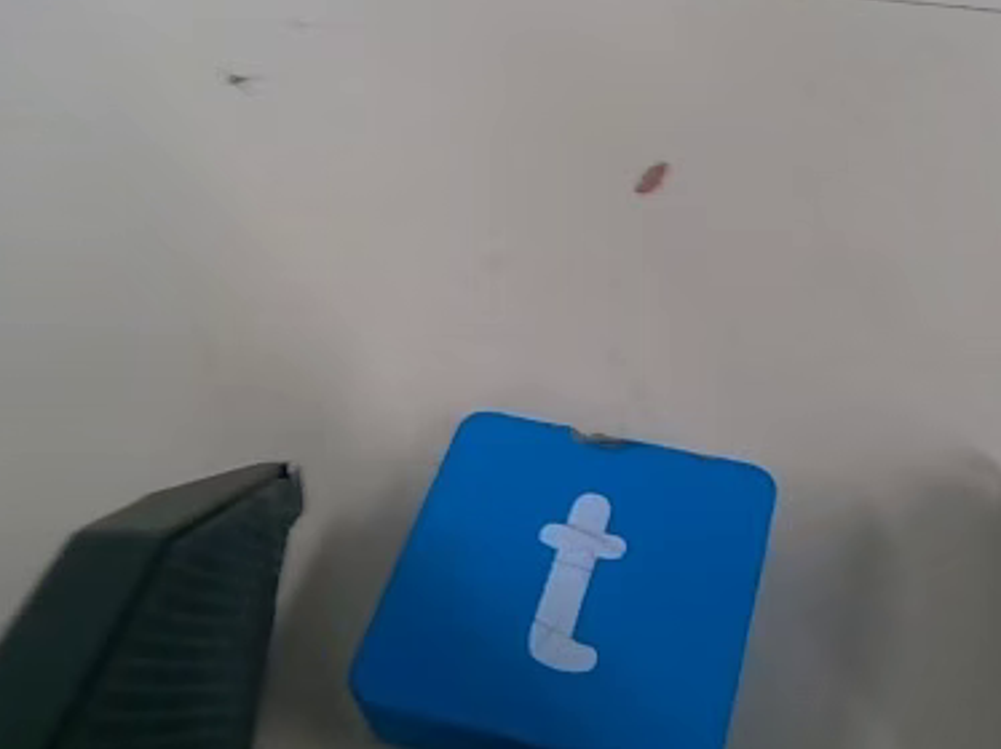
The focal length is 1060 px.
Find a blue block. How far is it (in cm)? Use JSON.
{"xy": [552, 643], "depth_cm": 8.8}
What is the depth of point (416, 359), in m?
0.122
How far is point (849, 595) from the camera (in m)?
0.104
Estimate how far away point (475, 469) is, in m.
0.099
